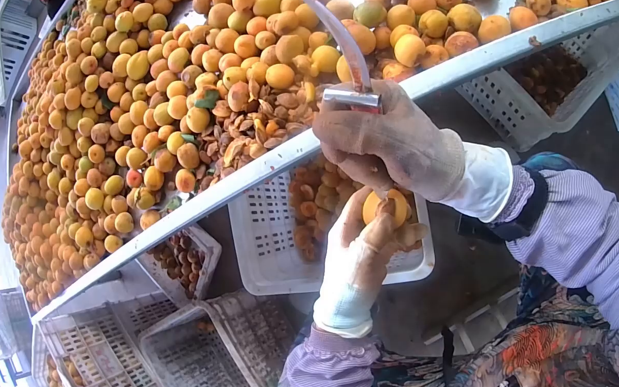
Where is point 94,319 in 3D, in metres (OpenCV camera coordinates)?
(-0.638, 0.356, 0.706)

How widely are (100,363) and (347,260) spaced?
792mm

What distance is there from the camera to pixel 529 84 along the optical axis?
553mm

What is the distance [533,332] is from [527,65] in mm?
596

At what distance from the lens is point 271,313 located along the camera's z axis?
0.83 m

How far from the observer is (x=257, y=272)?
2.015 feet

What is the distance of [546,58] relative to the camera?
1.815 ft

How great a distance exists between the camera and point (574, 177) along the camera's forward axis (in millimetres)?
202

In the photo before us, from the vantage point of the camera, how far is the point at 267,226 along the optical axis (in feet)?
2.30

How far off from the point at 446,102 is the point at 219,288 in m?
0.88

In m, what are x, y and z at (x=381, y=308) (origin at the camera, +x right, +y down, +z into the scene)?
(0.174, 0.284, 0.731)

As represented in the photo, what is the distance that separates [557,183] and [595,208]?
0.136ft

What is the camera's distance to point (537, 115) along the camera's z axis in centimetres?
41.0

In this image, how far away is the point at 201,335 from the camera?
91.9 cm

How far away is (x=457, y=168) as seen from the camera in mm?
203

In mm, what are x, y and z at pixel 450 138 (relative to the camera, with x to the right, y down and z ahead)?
(101, -40, 211)

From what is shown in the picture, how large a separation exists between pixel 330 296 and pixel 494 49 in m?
0.31
